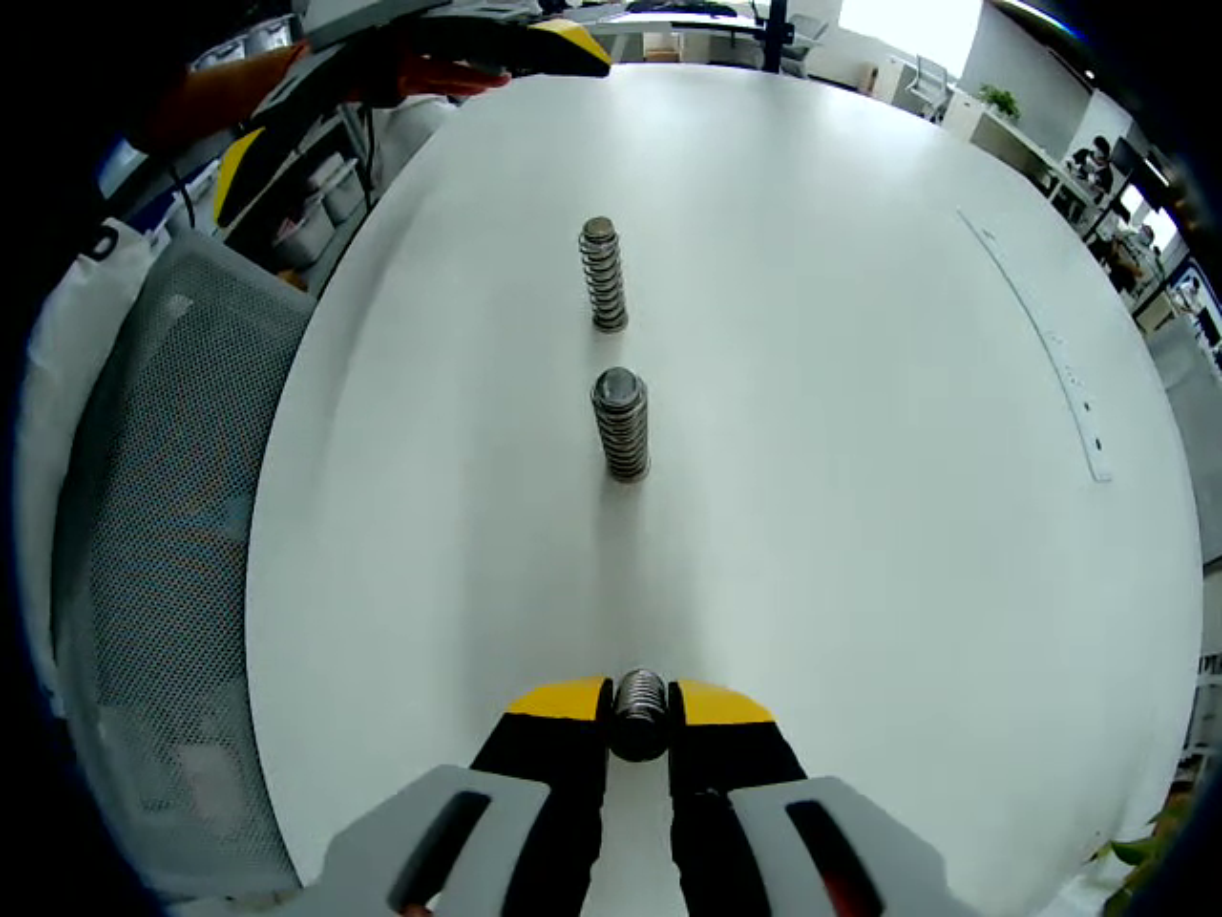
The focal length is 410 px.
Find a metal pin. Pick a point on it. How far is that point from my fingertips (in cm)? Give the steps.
Where the fingertips would meet: pixel (640, 673), depth ~ 12.5 cm
Metal pin: pixel (617, 396), depth ~ 10.3 cm
Ahead = object depth - fingertip depth = 10.3 - 12.5 = -2.2 cm
Right of the fingertips ~ -0.7 cm
Down from the fingertips ~ -8.6 cm
Distance = sqrt(ahead**2 + right**2 + down**2) = sqrt((-2.2)**2 + (-0.7)**2 + (-8.6)**2) = 8.9 cm
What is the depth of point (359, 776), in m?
0.121
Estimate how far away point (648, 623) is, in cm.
14.2
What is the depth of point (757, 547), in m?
0.149
